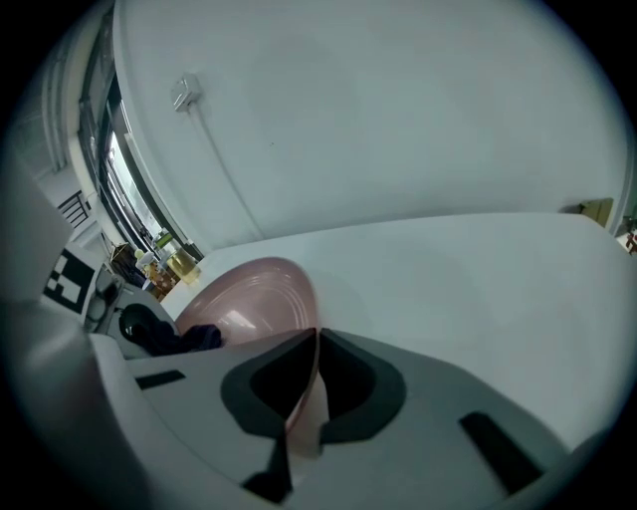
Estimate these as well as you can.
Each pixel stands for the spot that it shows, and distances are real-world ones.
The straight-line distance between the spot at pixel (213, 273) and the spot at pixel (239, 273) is 24.6 centimetres.
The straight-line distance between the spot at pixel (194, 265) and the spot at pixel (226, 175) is 29.2 centimetres.
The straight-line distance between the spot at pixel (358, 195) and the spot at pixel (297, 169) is 15.7 centimetres.
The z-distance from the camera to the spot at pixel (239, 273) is 21.3 centimetres.
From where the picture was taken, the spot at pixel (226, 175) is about 35.6 centimetres away.
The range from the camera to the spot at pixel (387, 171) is 28.2 centimetres.
